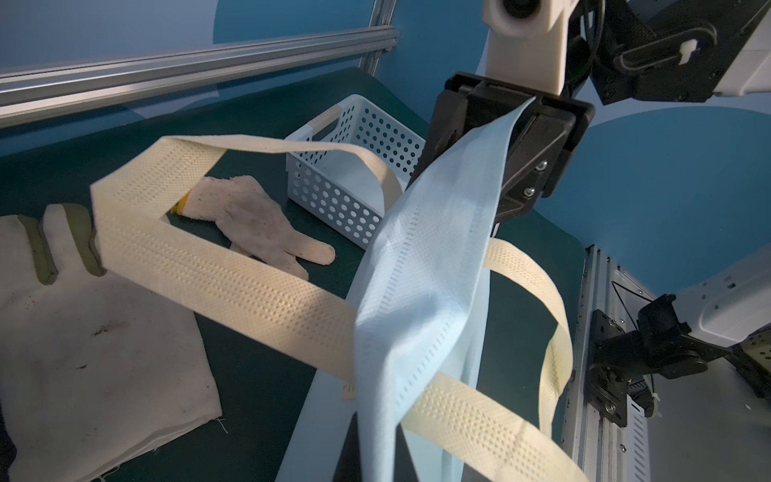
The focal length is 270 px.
The side-to-side move that centers the gripper on the basket at (333, 184) is 59 millimeters to the left.
Measured along the approach axis, the fingertips are short of the basket at (333, 184) by 277 millimeters.
